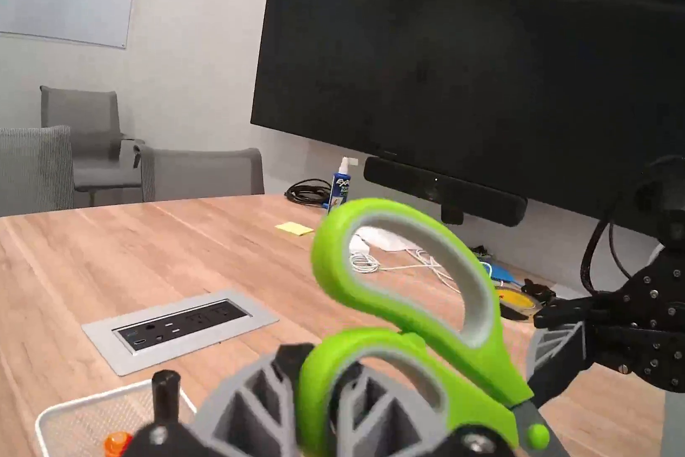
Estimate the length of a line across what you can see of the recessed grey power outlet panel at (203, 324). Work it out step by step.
True size: about 24.2 cm
Opposite edges: (99, 351), (265, 309)
Apparent size = sqrt((265 - 99)^2 + (351 - 309)^2) = 171 px
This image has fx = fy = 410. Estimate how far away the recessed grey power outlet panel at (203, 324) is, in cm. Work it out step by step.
Distance = focal length * true size / apparent size = 410 * 24.2 / 171 = 58.0 cm
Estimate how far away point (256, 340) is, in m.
0.551
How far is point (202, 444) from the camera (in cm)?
7.6
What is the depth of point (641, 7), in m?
0.716
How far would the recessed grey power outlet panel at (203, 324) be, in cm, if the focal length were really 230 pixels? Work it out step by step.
Distance = focal length * true size / apparent size = 230 * 24.2 / 171 = 32.5 cm
